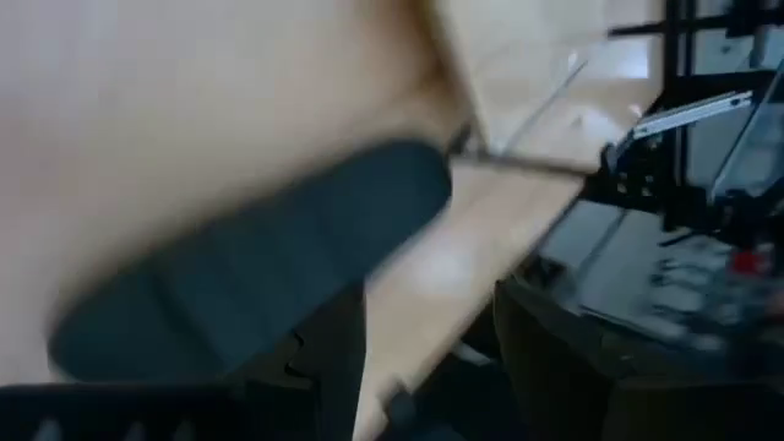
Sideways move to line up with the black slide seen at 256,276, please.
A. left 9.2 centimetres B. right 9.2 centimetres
A
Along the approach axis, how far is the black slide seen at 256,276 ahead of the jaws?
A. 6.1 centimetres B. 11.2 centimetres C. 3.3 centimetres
B
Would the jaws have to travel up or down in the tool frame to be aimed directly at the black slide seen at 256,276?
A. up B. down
B
